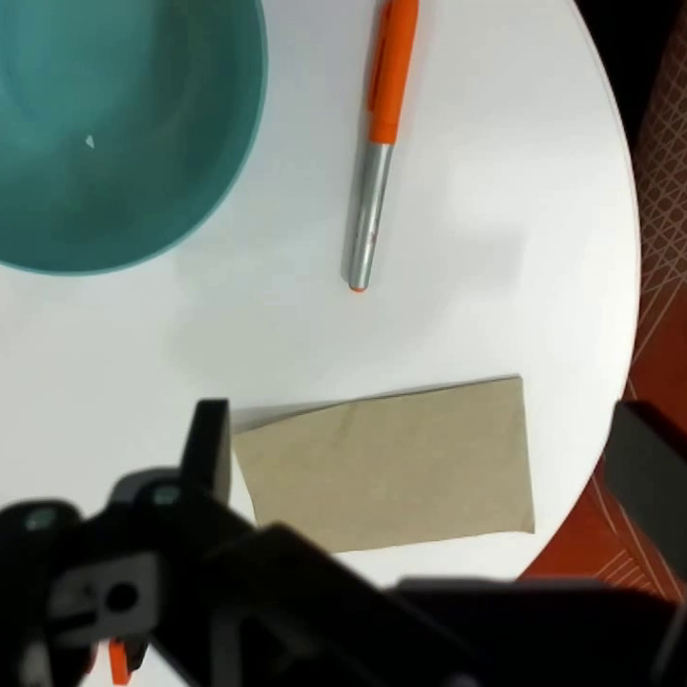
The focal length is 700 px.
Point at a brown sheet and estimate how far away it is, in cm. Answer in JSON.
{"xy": [399, 468], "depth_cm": 41.9}
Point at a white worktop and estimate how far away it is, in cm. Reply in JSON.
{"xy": [70, 382], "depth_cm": 40.0}
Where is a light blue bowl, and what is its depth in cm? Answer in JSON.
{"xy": [41, 181], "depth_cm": 32.3}
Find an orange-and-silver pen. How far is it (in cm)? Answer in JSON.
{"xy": [381, 143], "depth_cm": 32.7}
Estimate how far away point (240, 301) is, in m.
0.374
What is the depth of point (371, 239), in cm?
35.0
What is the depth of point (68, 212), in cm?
31.8
